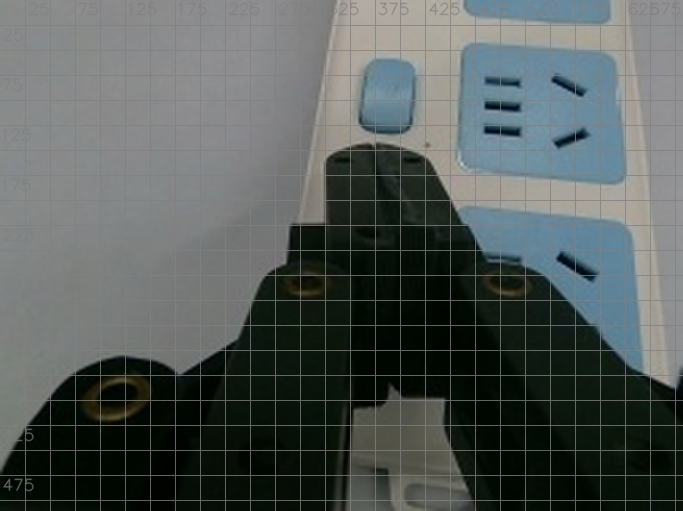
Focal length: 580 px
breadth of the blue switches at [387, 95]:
11mm.
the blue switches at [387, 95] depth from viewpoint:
128mm.
